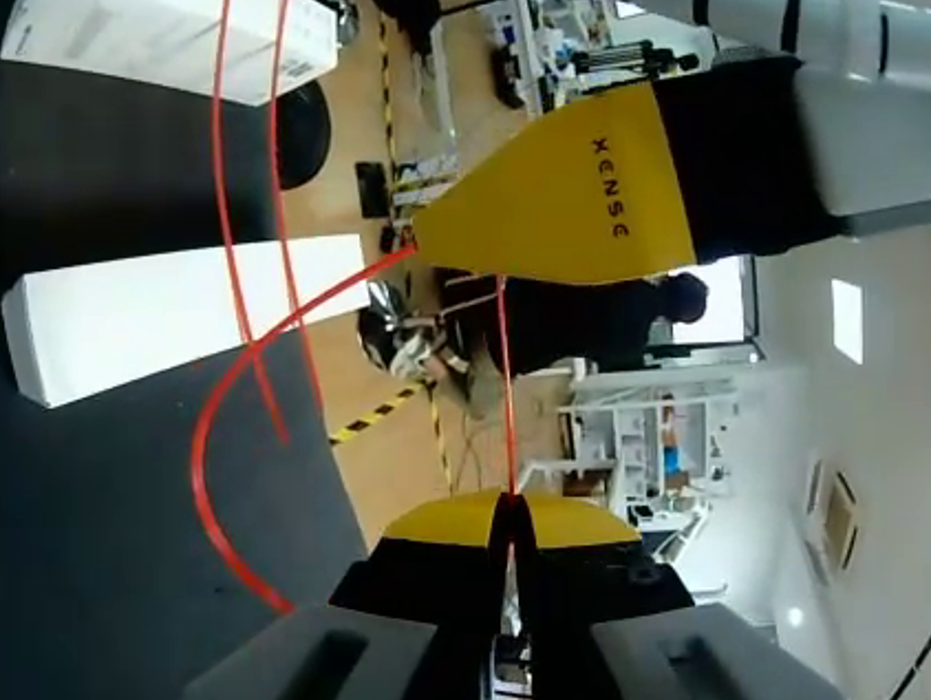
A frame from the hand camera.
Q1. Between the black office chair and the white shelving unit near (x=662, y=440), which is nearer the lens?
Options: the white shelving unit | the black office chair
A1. the black office chair

